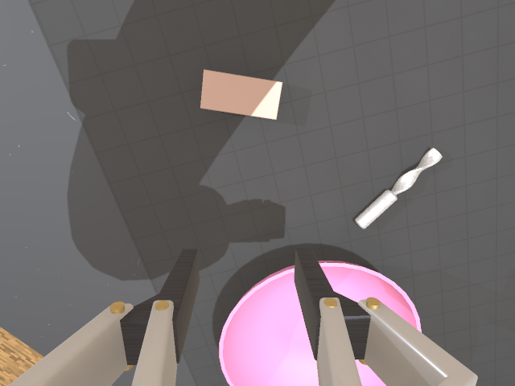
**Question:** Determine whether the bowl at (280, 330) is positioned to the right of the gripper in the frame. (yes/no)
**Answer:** yes

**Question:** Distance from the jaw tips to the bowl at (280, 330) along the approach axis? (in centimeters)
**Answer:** Roughly 9.3 centimeters ahead of the tips.

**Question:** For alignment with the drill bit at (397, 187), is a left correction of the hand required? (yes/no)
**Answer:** no

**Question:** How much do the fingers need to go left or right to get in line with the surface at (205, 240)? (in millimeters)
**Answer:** Approximately 35 millimeters left.

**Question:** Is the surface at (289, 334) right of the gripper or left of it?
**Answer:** My answer: right.

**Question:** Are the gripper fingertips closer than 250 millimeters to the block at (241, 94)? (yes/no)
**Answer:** yes

